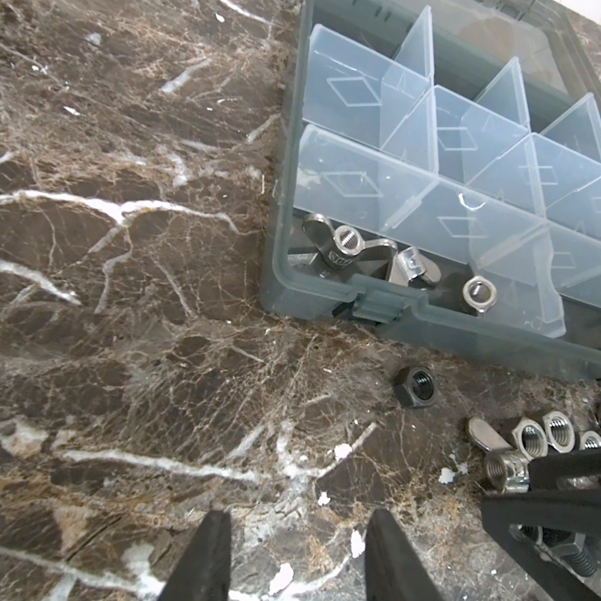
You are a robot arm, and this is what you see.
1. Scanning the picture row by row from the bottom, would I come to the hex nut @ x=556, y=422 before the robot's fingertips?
No.
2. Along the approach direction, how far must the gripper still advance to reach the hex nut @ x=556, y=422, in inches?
Roughly 5.0 inches ahead of the tips.
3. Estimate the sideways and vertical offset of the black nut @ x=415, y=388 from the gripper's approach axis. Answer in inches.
You'd move 2.7 inches to the right and 1.9 inches down.
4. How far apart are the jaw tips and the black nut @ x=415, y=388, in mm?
About 145 millimeters from the black nut @ x=415, y=388.
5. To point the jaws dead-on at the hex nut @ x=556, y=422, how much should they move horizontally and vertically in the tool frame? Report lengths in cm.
The in-plane displacement from the gripper axis to the hex nut @ x=556, y=422 amounts to 16.3 centimeters to the right and 8.0 centimeters down.
